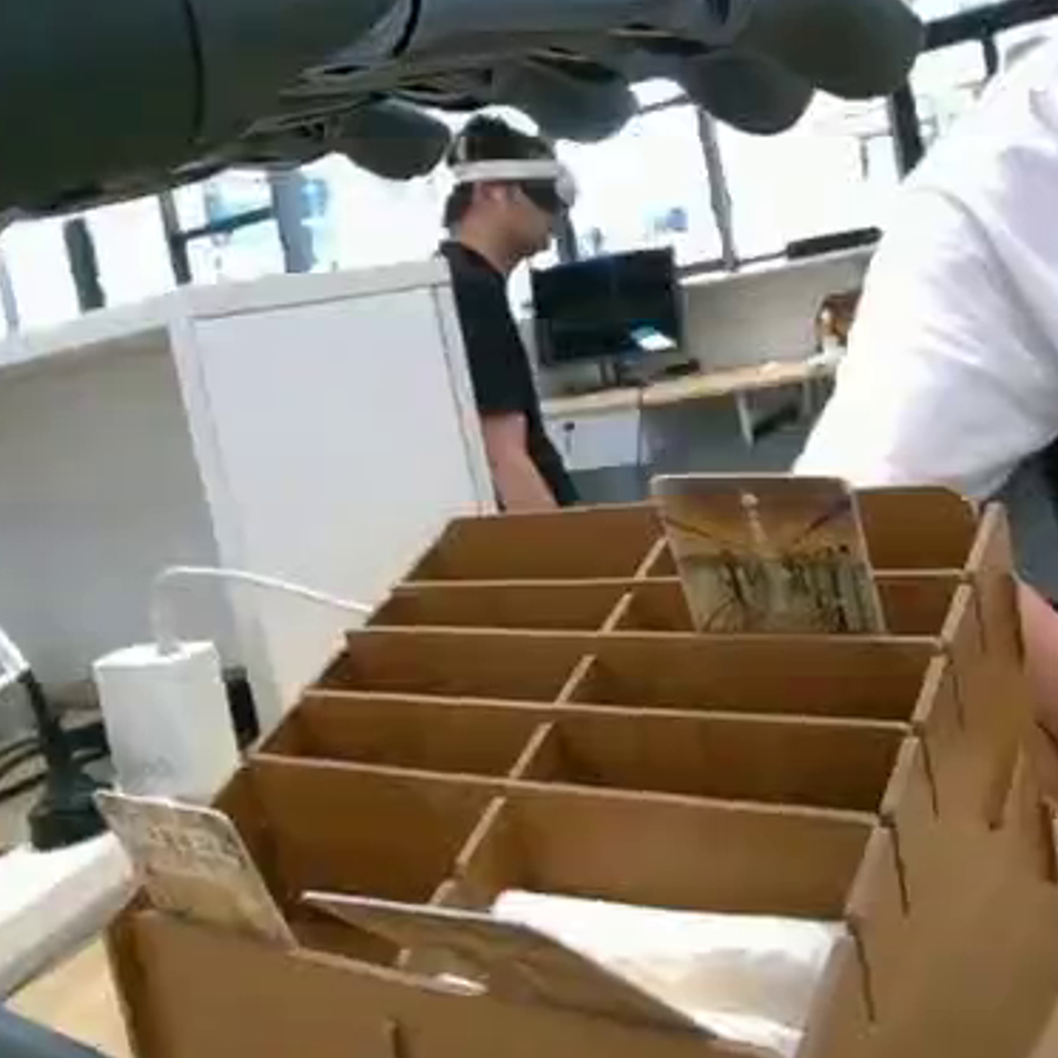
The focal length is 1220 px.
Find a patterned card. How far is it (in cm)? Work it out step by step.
Position in the image: (763, 553)
Edge pixels: (672, 553), (866, 553)
Apparent size = 866 - 672 = 194 px
True size ≈ 5.1 cm
Distance from the camera = focal length × true size / apparent size = 1220 × 5.1 / 194 = 32.1 cm
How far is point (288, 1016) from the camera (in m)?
0.279
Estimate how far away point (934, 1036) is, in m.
0.258
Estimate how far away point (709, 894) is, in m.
0.271
